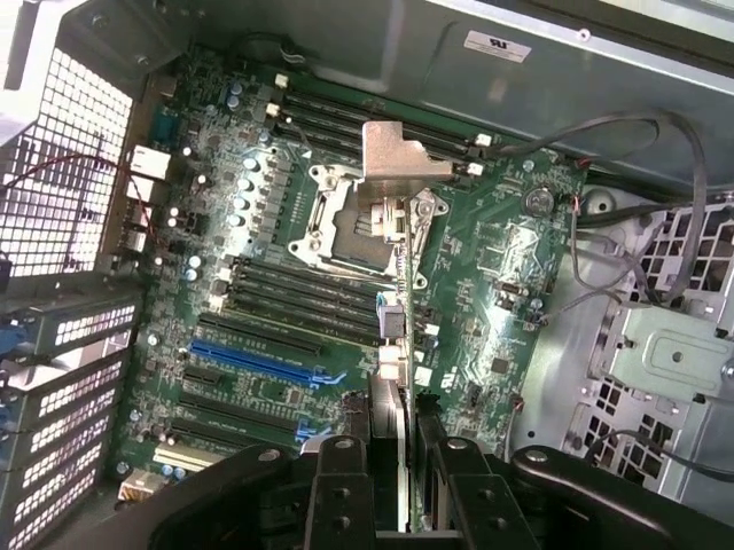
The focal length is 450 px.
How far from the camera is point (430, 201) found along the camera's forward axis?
12.65 inches

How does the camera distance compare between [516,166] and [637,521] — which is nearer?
[637,521]

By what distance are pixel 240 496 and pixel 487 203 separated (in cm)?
27.8

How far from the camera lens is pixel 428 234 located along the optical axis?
0.326 m

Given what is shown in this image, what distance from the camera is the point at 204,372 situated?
0.328 metres

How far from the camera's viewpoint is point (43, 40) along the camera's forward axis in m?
0.184

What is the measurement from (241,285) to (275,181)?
0.254ft

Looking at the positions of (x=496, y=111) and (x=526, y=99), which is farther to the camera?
(x=496, y=111)

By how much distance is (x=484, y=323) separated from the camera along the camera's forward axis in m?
0.332

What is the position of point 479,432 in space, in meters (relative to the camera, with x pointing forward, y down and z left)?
(0.337, 0.114, -0.086)

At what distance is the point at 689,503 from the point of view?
264 millimetres

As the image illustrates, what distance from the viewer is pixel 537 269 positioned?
0.329 metres

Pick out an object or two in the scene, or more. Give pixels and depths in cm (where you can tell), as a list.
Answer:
- gpu (390, 395)
- green motherboard (516, 264): 32.9 cm
- CPU socket (338, 229): 32.2 cm

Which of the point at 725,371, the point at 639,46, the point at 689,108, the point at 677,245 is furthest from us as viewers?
the point at 677,245

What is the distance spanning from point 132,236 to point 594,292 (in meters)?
0.304

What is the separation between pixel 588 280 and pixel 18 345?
36.1cm

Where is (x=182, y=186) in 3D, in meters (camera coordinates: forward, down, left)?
(0.318, -0.067, 0.129)

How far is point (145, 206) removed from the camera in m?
0.303
